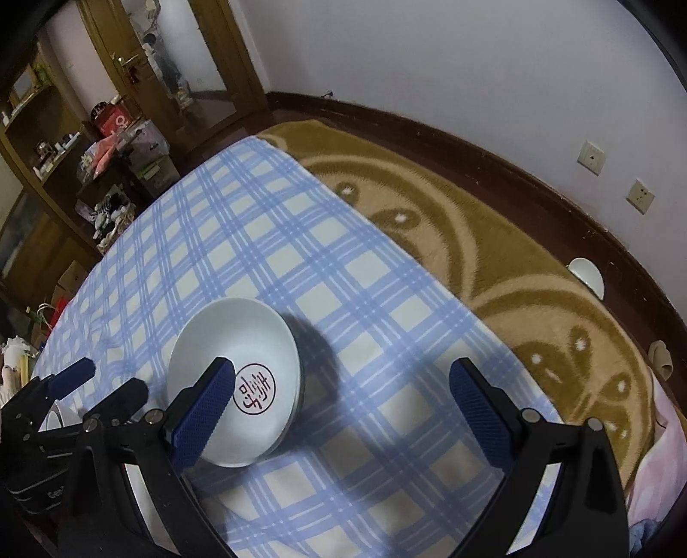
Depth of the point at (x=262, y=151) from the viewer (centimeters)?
The z-distance from the camera to the point at (x=262, y=151) is 35.5 centimeters.

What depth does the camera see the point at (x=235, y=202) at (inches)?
The z-distance from the camera to the point at (x=235, y=202) is 11.7 inches.

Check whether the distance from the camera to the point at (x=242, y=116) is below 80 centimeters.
no

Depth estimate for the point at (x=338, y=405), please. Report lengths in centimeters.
Relative to the camera, the point at (x=338, y=405) sits at a depth of 16.8 centimeters.

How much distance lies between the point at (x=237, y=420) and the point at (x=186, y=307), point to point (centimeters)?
The estimated distance from the point at (x=186, y=307) to the point at (x=237, y=420) is 13.1 centimeters.

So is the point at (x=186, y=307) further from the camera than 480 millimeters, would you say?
no

